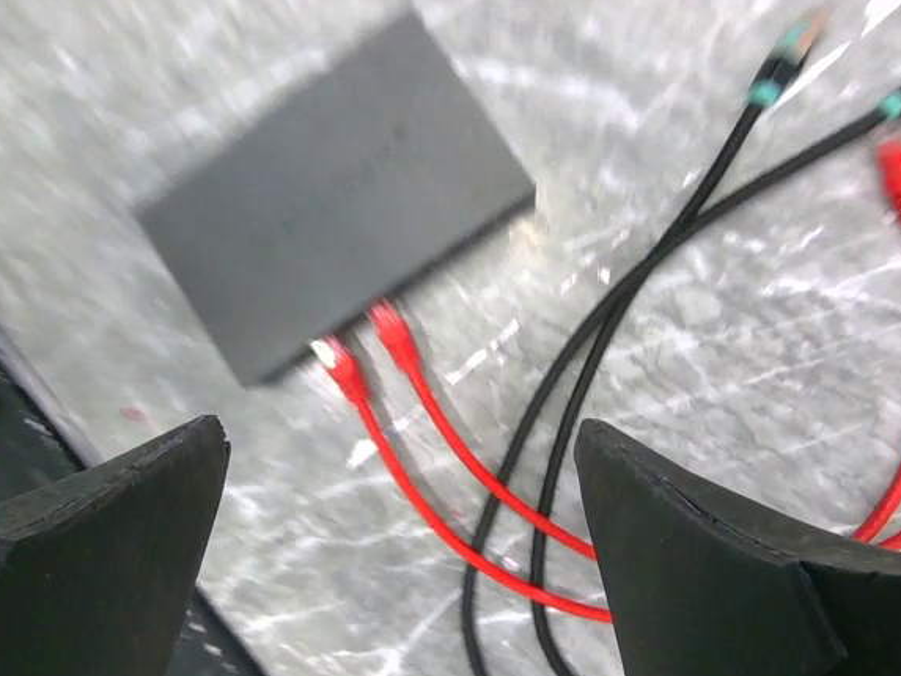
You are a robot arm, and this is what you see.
sideways offset the flat black switch box at 334,216 vs gripper
In centimetres, please. Positive means right.

-3.4

What's the forward offset of the flat black switch box at 334,216 from the fingertips along the tool axis (centimetres)?

14.2

